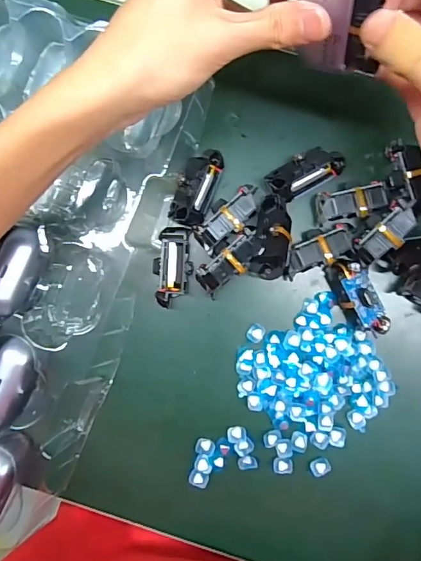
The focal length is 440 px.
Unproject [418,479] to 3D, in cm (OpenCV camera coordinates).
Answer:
(13.9, 13.1, 32.1)

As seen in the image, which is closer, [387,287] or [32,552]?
[32,552]

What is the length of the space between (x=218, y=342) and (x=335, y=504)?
131mm

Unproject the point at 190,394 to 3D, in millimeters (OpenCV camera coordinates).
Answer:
(-15, 77, 320)

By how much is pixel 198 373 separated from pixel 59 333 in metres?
0.102

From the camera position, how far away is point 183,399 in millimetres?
321

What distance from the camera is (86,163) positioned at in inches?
12.12

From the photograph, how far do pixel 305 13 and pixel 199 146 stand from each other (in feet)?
0.427

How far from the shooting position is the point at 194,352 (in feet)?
1.053

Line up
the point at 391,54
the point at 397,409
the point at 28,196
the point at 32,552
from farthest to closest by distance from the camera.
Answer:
the point at 397,409, the point at 32,552, the point at 28,196, the point at 391,54

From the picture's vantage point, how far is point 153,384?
32.1cm

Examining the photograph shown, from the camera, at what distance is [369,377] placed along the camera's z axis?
0.316m

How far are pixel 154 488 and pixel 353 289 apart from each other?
0.192m

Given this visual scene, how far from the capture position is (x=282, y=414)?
0.316 meters

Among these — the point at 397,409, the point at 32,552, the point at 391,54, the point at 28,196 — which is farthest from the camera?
the point at 397,409

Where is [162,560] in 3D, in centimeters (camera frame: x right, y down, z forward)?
(-3.2, 17.9, 31.2)

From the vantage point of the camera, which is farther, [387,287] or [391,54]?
[387,287]

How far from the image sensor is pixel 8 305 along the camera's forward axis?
0.289 meters

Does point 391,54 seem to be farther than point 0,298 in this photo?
No

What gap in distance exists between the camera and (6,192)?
22.7cm

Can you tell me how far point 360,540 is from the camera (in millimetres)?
323

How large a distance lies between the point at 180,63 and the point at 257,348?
7.63 inches

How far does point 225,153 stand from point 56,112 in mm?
139
